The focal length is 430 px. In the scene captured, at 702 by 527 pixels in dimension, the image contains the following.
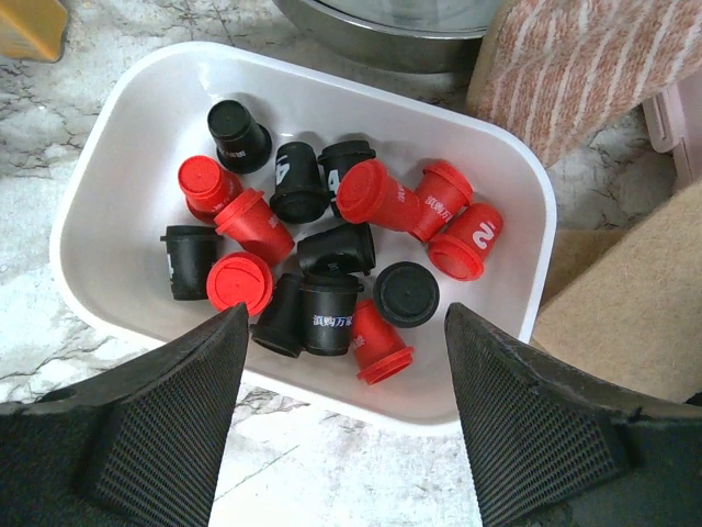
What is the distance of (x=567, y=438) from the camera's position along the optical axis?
6.6 cm

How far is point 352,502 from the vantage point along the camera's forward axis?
0.259 metres

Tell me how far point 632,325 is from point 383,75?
22.3 centimetres

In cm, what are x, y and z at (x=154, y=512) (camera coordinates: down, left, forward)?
(4.6, 3.7, 8.0)

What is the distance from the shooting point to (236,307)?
5.42 inches

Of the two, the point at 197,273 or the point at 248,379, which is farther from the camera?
the point at 197,273

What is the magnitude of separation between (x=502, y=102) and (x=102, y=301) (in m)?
0.255

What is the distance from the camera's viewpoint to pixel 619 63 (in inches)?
8.96

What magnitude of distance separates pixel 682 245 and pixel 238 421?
27.1cm

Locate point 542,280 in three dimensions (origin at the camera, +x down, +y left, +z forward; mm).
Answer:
(7, -94, 214)

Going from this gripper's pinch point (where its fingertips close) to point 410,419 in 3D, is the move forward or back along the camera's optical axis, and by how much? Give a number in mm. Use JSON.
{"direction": "forward", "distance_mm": 57}

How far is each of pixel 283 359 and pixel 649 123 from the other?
26.9 centimetres

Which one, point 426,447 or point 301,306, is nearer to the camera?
point 301,306

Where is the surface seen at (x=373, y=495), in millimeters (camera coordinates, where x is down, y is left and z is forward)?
(139, -12, 260)

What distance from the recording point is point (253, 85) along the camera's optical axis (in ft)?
0.819

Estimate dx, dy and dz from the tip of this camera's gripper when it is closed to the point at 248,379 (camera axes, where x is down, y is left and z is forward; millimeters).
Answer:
(36, 44, 56)

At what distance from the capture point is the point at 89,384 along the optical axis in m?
0.081

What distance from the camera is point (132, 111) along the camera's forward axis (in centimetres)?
23.9

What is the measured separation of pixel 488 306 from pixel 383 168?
102 millimetres

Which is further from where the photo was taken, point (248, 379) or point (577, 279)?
point (577, 279)

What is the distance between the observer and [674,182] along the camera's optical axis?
0.895 feet

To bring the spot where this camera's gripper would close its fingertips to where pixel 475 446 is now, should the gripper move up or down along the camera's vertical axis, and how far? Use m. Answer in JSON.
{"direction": "down", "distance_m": 0.030}

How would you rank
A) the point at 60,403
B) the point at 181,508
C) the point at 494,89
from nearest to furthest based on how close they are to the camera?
the point at 60,403
the point at 181,508
the point at 494,89

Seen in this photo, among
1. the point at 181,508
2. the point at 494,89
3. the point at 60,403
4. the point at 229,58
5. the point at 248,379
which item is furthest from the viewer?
the point at 494,89

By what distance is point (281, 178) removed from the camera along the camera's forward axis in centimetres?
25.7

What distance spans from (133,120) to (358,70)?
0.151m

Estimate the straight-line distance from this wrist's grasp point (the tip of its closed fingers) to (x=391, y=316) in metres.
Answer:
0.085
